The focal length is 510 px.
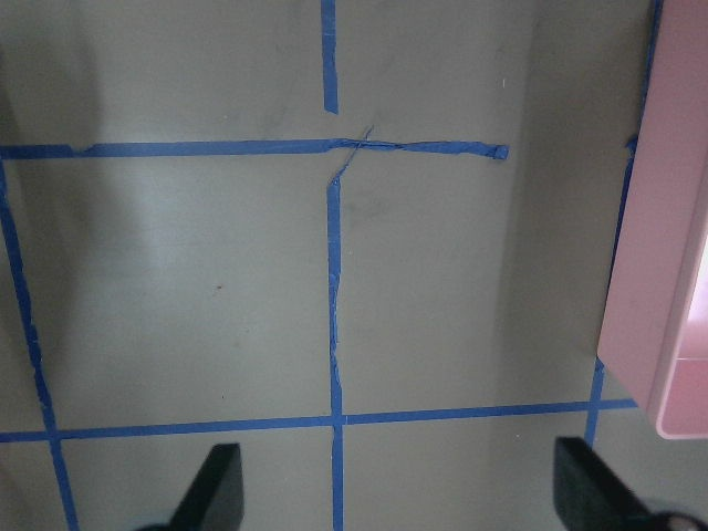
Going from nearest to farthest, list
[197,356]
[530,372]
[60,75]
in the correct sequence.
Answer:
[60,75], [197,356], [530,372]

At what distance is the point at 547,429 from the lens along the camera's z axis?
467 mm

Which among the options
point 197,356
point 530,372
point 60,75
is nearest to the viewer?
point 60,75

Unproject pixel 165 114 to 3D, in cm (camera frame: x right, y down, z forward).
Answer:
(-13.6, -11.0, 36.7)

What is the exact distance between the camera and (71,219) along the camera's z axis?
0.384 metres

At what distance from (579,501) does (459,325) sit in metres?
0.304

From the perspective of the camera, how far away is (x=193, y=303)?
409 mm

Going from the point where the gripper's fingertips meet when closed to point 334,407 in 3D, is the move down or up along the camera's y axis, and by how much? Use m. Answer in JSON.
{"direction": "down", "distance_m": 0.064}

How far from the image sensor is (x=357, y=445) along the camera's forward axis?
0.457 meters

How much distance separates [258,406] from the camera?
1.441 ft

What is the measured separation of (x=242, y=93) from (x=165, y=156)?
0.240 ft

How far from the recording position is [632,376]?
1.287 feet

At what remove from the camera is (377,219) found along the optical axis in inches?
15.77

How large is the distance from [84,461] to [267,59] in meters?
0.368

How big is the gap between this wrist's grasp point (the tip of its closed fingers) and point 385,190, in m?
0.262

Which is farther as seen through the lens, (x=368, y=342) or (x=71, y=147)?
(x=368, y=342)

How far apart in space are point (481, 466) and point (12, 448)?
411 millimetres

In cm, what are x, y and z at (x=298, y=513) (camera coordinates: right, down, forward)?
(-5.3, 22.7, 47.4)

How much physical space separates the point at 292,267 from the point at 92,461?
0.248 meters

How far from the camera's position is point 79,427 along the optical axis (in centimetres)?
43.3

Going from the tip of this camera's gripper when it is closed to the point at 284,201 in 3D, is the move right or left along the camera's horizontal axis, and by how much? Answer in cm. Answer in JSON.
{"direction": "left", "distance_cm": 6.6}

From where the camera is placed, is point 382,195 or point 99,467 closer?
point 382,195

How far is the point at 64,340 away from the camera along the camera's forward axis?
0.410 m

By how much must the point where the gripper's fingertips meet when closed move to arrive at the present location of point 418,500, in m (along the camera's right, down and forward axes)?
(0.047, 0.160, 0.319)

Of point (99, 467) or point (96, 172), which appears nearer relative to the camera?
point (96, 172)

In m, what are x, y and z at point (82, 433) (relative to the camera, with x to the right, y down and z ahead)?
(-0.232, 0.141, 0.434)

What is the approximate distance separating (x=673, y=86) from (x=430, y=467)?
0.363 m
